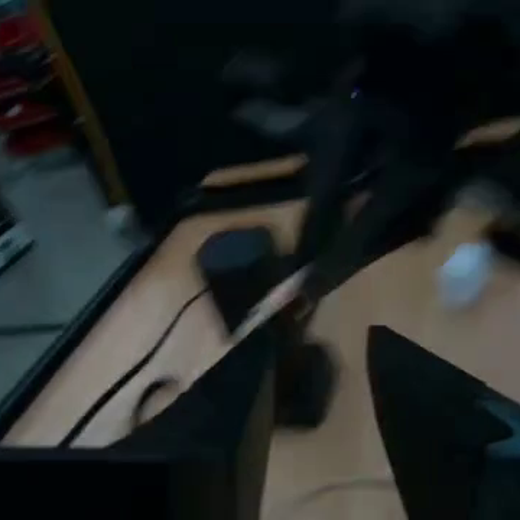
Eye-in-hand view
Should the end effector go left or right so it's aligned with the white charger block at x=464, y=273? The white charger block at x=464, y=273? right.
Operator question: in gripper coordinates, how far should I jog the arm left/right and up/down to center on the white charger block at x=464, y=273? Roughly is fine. The gripper should go 16 cm right and 10 cm down.
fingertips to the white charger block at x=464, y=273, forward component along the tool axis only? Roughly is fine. Something like 30 cm.
